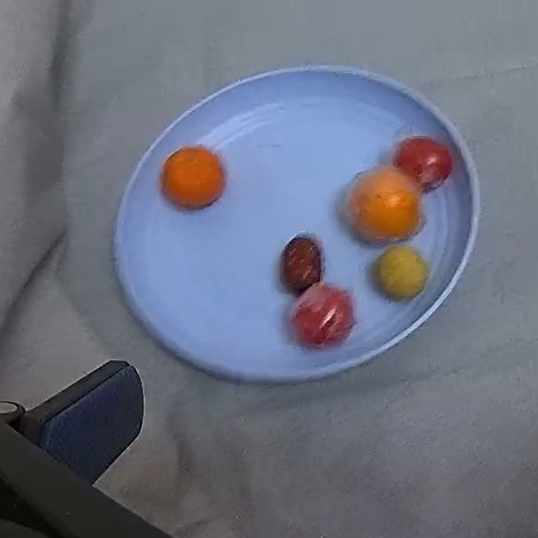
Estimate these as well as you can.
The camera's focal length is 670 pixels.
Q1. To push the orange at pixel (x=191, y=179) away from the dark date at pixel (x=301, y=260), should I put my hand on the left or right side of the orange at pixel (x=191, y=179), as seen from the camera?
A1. Right

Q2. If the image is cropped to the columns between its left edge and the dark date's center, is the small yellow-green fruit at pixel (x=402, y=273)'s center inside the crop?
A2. No

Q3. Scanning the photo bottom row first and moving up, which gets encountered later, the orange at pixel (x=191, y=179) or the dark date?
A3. The orange

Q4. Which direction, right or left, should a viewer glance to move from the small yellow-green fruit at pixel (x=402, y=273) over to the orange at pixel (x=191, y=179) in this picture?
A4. Left

